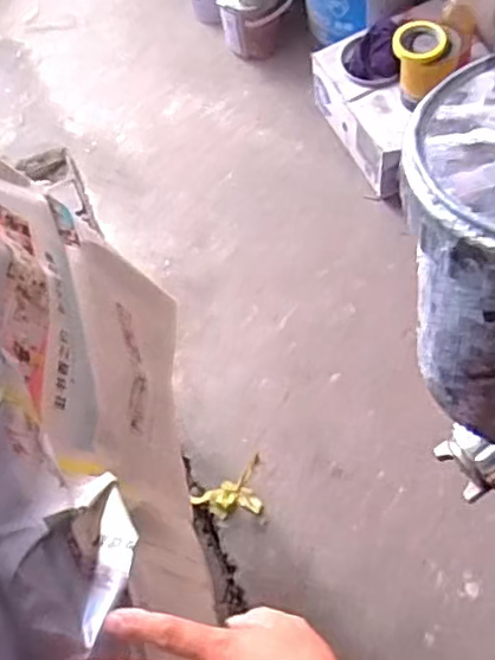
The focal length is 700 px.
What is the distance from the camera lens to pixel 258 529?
126.7 centimetres

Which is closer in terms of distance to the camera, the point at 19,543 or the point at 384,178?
the point at 19,543

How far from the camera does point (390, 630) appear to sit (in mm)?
1171

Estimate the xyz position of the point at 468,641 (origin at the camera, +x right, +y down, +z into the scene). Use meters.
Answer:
(0.361, 0.507, 1.154)

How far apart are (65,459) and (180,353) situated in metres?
0.787

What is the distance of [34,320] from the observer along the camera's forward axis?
0.654 metres

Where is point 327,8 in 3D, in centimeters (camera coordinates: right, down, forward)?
(18.6, -74.7, 158.4)

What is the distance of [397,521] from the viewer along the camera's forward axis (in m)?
1.260

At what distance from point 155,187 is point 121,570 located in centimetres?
124.1

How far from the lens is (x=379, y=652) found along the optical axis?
115.2 centimetres

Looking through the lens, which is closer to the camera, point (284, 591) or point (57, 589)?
point (57, 589)

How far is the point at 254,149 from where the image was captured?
1.649m

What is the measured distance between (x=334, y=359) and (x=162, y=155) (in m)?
0.677

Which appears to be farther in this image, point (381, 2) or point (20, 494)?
point (381, 2)

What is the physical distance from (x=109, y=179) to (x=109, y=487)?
1196 millimetres

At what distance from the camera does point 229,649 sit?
423 millimetres

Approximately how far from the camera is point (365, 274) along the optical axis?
1474mm

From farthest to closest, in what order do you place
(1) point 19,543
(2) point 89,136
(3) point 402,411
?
1. (2) point 89,136
2. (3) point 402,411
3. (1) point 19,543

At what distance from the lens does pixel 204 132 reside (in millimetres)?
1712

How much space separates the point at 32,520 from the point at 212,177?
1.256 meters

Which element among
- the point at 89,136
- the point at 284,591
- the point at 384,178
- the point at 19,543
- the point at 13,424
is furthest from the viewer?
the point at 89,136

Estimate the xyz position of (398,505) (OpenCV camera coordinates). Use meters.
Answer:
(0.272, 0.314, 1.266)

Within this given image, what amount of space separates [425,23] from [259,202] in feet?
1.665
